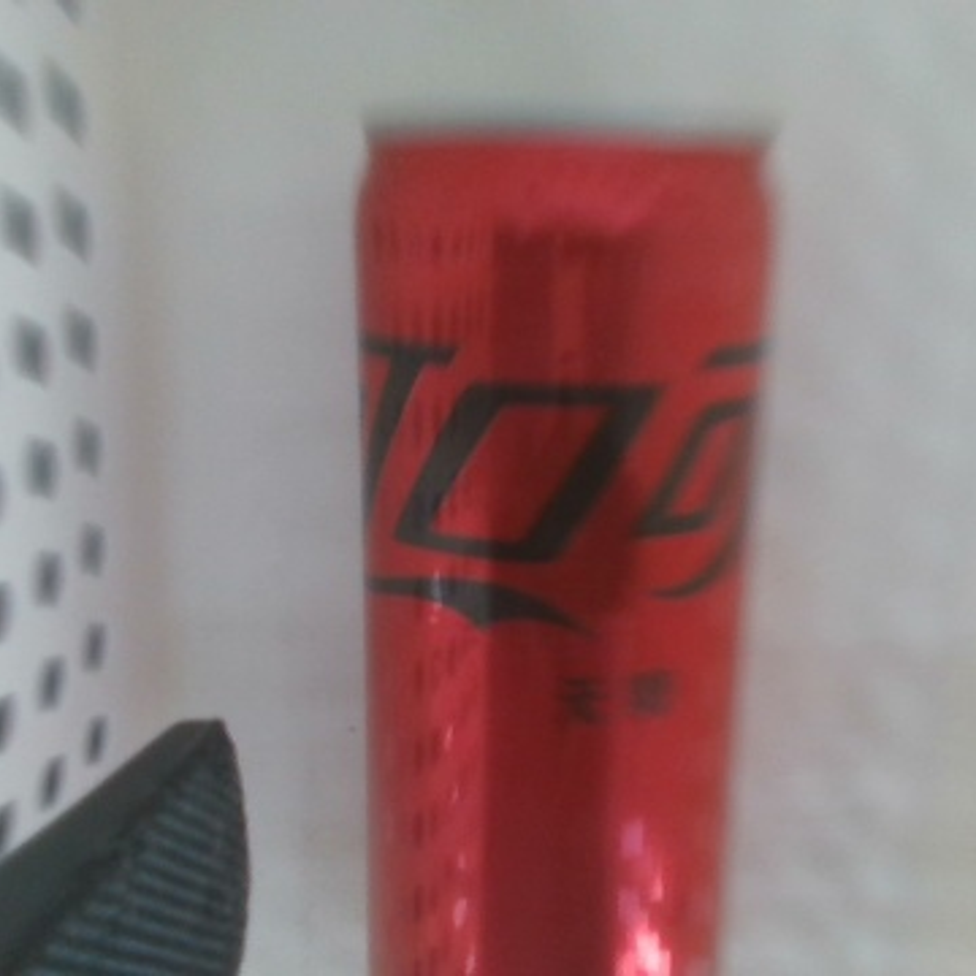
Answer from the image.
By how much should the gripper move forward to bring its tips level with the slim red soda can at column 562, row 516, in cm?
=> 5
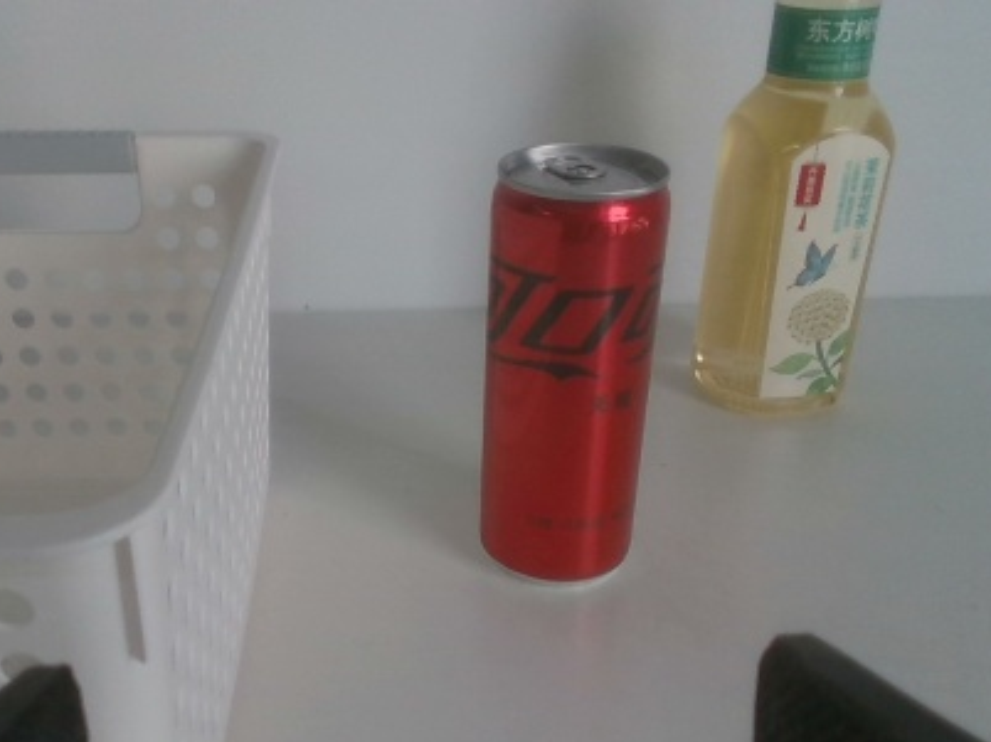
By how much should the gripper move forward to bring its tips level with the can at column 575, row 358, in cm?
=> 23
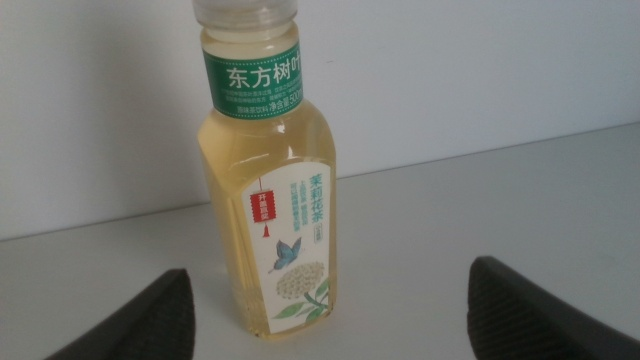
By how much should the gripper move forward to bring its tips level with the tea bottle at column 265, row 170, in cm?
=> 8
